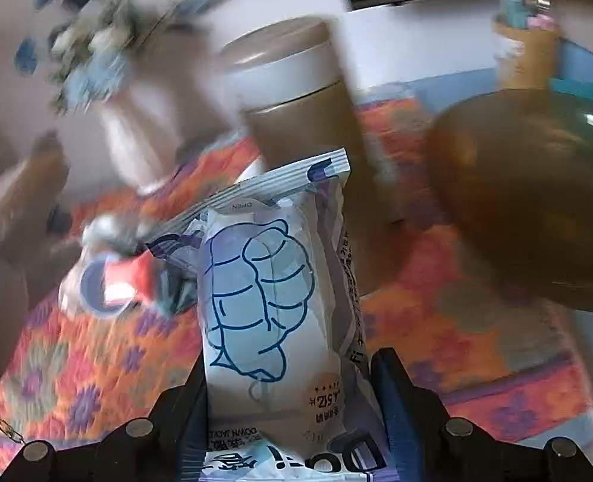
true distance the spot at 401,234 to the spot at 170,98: 45 centimeters
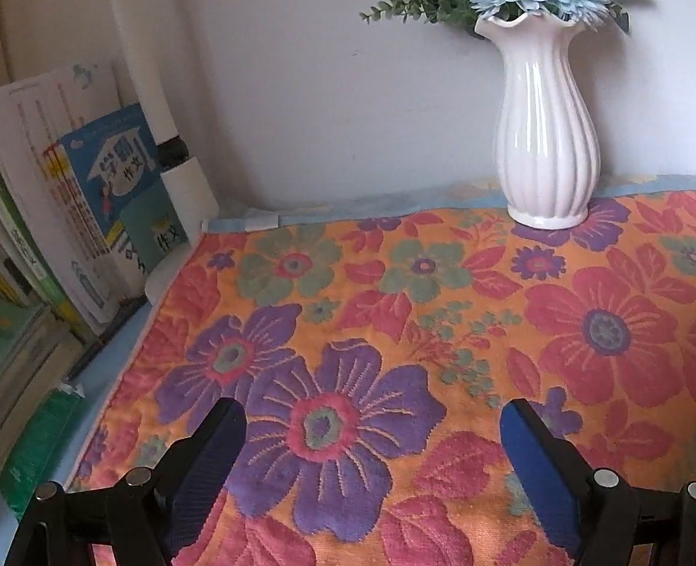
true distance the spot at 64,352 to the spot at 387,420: 35 centimeters
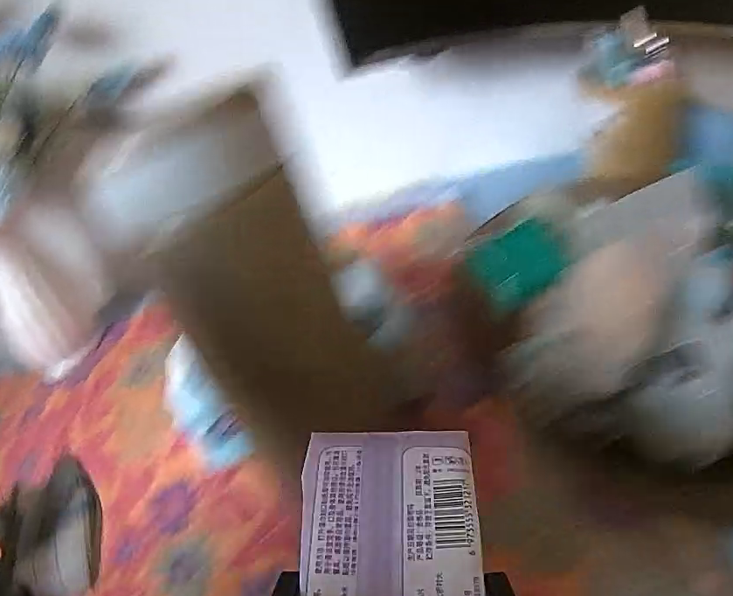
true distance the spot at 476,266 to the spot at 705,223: 12 centimeters
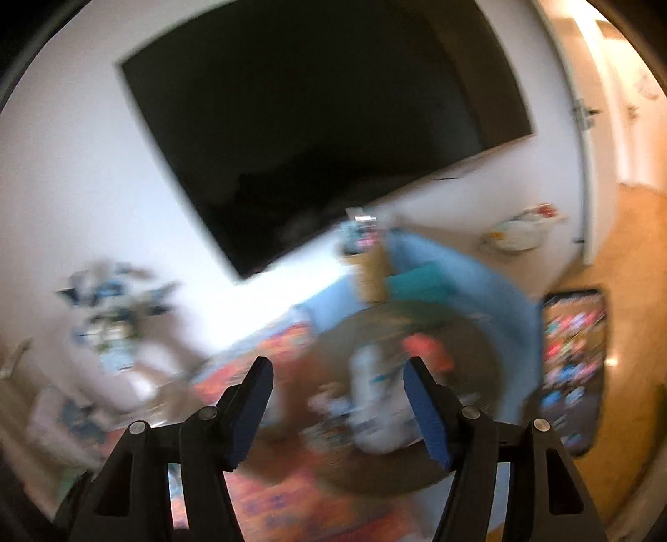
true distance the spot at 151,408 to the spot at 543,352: 48 centimeters
